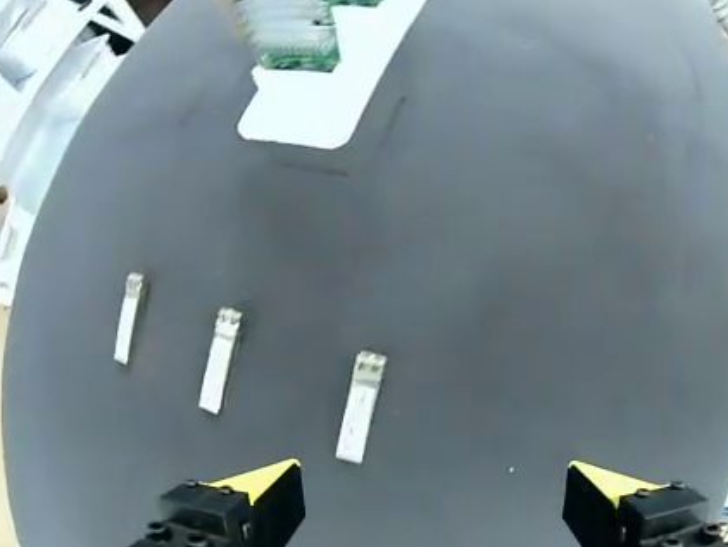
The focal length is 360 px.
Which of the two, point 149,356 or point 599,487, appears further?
point 149,356

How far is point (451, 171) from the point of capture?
0.688 ft

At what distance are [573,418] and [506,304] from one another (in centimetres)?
7.7

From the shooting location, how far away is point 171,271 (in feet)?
0.718

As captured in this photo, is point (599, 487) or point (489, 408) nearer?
point (599, 487)

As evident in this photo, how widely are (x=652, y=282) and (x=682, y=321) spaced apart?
0.036m

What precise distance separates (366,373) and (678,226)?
0.769ft

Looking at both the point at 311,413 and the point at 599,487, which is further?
the point at 311,413

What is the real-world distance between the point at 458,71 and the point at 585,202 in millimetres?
130

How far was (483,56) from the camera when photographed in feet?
0.761

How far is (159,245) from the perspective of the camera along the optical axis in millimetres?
225

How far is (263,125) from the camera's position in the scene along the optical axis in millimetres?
234

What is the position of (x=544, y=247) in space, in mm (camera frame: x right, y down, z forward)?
(103, -18, 192)

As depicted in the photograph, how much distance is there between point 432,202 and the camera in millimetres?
206

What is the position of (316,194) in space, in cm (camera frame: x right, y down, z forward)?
(-3.0, -4.8, 21.7)

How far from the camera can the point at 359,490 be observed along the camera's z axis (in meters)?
0.173

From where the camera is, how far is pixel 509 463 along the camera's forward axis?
0.166 meters

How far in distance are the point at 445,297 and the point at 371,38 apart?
0.697ft

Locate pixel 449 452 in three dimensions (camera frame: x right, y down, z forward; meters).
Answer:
(0.043, 0.095, 0.172)

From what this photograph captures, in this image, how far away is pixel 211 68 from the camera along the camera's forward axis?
263mm

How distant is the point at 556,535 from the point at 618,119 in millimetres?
295
